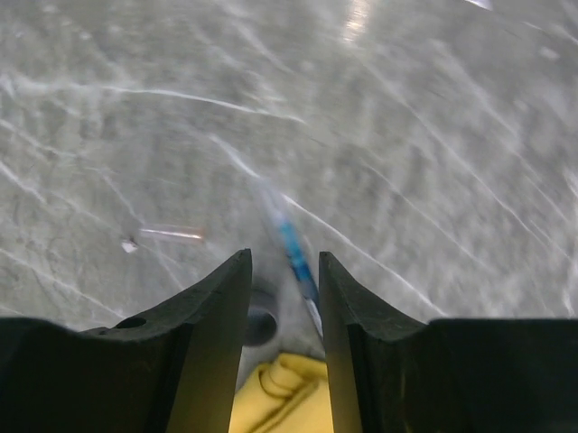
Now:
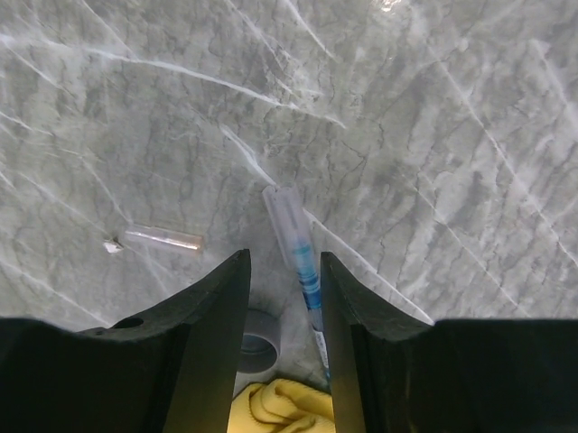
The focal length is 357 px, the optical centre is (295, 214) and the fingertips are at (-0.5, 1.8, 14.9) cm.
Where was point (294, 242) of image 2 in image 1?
[278, 223]
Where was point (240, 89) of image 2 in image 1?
[221, 103]
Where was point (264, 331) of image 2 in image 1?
[263, 305]
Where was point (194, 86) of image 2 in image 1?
[186, 105]
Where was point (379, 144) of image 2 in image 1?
[333, 133]
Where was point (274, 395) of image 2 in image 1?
[280, 367]
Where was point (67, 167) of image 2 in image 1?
[89, 182]
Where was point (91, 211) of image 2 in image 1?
[111, 217]
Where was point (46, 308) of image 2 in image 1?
[75, 310]
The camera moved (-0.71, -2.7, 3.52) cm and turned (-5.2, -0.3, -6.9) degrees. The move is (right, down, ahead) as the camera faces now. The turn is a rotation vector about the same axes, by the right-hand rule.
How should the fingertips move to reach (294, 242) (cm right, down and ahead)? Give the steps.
Match in image 1: (278, 223)
Lens distortion: small
Corrected for the turn = (278, 223) rotated by (5.2, 0.3, 6.9) degrees = (281, 189)
Disparity in y = 189 - 242 = -53 px
Pixels from centre = 189 - 214 = -25 px
Depth = (focal length × move down - pixels from centre × move ahead) / disparity = (357 × (-2.7) - (-25) × 3.52) / (-53) = (-963.9 - (-88)) / (-53) = -875.9 / (-53) = 16.5 cm
Right of the camera = (x - centre x) × depth / focal length = (294 - 295) × 16.5 / 357 = 0.0 cm
Down from the camera = (y - centre y) × depth / focal length = (242 - 214) × 16.5 / 357 = 1.3 cm
Offset = (right, down, depth) - fingertips = (0.0, 1.3, 16.5) - (-0.5, 1.8, 14.9) = (0.5, -0.5, 1.6) cm
Is that point where the fingertips would close? maybe
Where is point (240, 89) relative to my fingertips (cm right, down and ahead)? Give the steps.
Match in image 1: (221, 103)
Lens distortion: small
Corrected for the turn = (221, 103) rotated by (5.2, 0.3, 6.9) degrees = (237, 58)
Disparity in y = 58 - 89 = -31 px
Pixels from centre = 58 - 214 = -156 px
Depth = (focal length × move down - pixels from centre × move ahead) / disparity = (357 × (-2.7) - (-156) × 3.52) / (-31) = (-963.9 - (-549.12)) / (-31) = -414.78 / (-31) = 13.4 cm
Right of the camera = (x - centre x) × depth / focal length = (240 - 295) × 13.4 / 357 = -2.1 cm
Down from the camera = (y - centre y) × depth / focal length = (89 - 214) × 13.4 / 357 = -4.7 cm
Offset = (right, down, depth) - fingertips = (-2.1, -4.7, 13.4) - (-0.5, 1.8, 14.9) = (-1.6, -6.5, -1.5) cm
Is that point where the fingertips would close? no
